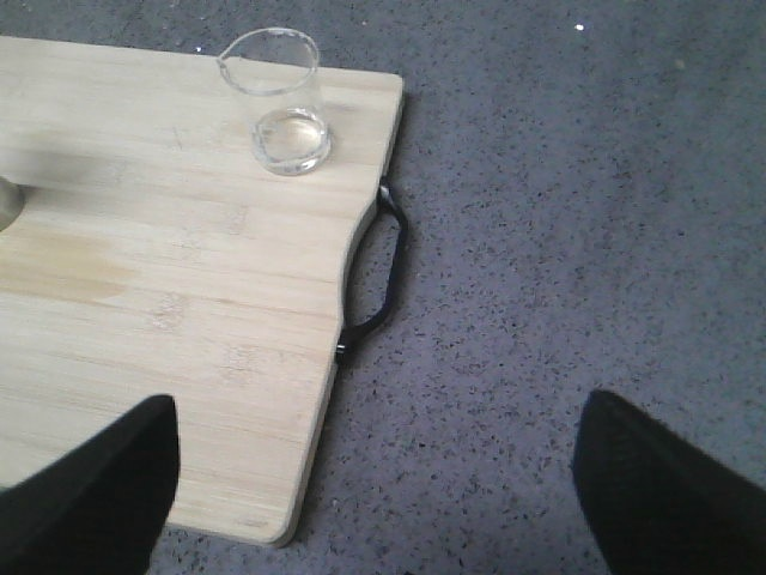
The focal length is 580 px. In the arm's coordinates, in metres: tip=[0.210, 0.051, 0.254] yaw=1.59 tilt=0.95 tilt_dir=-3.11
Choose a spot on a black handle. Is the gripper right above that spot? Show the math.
Black handle: at (352, 334)
Where the gripper would land: (402, 554)
Offset right in the image ≈ -0.019 m
Offset up in the image ≈ 0.092 m
Image right, in the arm's axes = (cos(yaw), sin(yaw)) = (cos(1.59), sin(1.59)) = (-0.019, 1.000)
Image up, in the arm's axes = (-sin(yaw), cos(yaw)) = (-1.000, -0.019)
Move = offset right × image right + offset up × image up = -0.019 × (-0.019, 1.000) + 0.092 × (-1.000, -0.019) = (-0.092, -0.021) m
Goal = tip + move = (0.210, 0.051) + (-0.092, -0.021) = (0.118, 0.030) m
Length of the move = √((-0.092)² + (-0.021)²) = 0.094 m
Lined up (within 0.02 m)? 0.094 ≥ 0.02, so no
